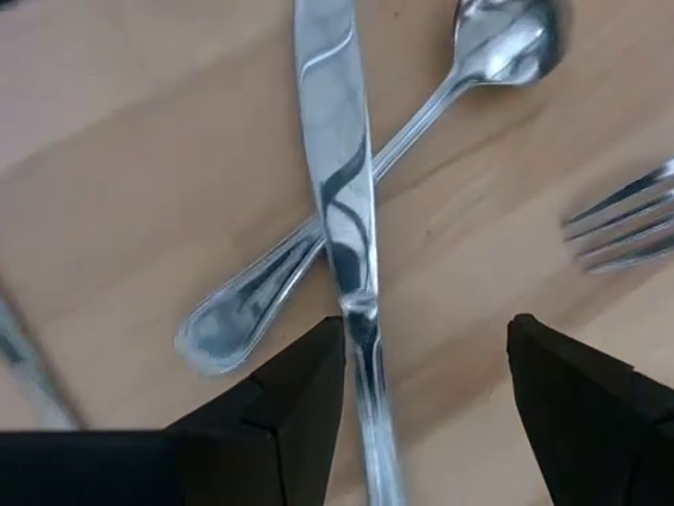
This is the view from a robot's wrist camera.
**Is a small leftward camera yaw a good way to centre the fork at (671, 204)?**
no

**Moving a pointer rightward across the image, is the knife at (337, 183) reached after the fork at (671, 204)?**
no

